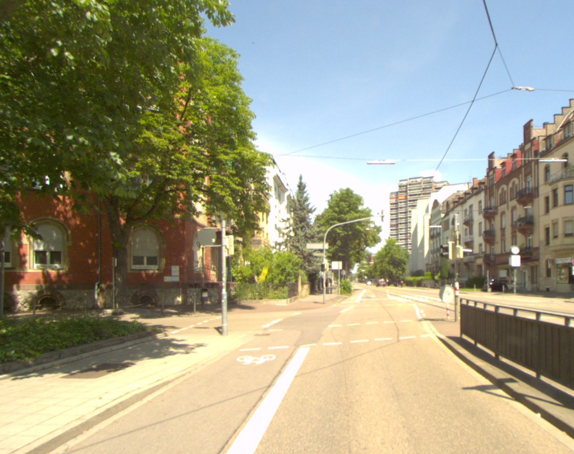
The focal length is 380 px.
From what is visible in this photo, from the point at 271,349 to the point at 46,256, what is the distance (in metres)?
16.6

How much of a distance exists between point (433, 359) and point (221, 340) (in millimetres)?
6419

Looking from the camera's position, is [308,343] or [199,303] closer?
[308,343]

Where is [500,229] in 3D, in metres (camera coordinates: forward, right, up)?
(51.39, 30.58, -0.18)

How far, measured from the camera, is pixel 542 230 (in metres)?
39.7

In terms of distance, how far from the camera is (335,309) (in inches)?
865

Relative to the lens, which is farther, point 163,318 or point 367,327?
point 163,318

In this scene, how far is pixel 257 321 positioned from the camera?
1616cm

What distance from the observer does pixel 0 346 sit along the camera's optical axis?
294 inches

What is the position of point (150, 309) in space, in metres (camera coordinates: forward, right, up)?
(21.06, -6.99, -4.45)

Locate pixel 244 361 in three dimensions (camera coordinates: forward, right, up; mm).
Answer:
(8552, -914, -3033)

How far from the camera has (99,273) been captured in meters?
22.2

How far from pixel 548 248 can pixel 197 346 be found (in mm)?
41532

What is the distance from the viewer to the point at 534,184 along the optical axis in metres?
42.4

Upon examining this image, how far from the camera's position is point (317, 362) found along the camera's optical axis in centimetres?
794

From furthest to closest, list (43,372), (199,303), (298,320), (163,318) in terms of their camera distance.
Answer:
(199,303) > (163,318) > (298,320) > (43,372)

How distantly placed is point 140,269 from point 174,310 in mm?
3836

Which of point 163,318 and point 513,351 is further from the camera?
point 163,318

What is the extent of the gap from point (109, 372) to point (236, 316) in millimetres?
10806

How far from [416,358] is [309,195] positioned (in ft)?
113

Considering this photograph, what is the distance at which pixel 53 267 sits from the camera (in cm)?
2163

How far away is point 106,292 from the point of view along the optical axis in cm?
2204

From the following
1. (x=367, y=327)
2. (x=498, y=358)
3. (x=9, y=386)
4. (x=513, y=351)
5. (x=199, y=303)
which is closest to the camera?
(x=513, y=351)
